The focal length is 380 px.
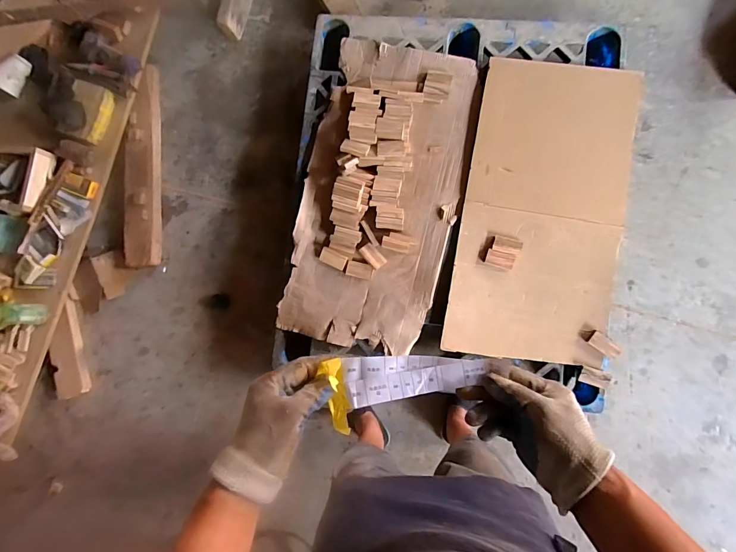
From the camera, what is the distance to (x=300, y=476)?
4.191ft

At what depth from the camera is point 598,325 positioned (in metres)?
1.060

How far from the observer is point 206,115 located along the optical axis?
1355 mm

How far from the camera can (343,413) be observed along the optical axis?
0.432 meters

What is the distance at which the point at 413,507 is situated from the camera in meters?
0.575

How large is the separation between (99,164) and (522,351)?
146.7cm

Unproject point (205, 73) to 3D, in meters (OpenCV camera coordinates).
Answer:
(-0.582, -0.726, 1.353)

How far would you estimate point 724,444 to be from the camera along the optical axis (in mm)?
1131

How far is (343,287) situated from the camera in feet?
3.820

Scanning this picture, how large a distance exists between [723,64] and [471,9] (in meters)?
0.840

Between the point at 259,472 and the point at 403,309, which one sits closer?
the point at 259,472

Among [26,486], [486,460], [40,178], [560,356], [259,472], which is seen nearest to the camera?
[259,472]

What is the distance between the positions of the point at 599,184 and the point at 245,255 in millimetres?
1152

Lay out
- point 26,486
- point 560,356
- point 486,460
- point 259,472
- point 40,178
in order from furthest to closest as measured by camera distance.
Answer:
point 26,486 → point 40,178 → point 560,356 → point 486,460 → point 259,472

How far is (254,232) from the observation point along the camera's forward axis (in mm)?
1344

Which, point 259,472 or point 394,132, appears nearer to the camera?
point 259,472

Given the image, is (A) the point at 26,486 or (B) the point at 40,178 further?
(A) the point at 26,486

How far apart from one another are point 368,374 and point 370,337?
2.338ft

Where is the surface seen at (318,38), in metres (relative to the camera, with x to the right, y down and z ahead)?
(-0.157, -0.757, 1.203)

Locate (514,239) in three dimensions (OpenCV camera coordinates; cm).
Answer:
(43.2, -10.8, 111.4)

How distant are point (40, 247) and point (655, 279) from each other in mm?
1959

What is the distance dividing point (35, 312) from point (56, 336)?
14.6 centimetres

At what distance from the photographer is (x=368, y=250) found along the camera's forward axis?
1150 millimetres
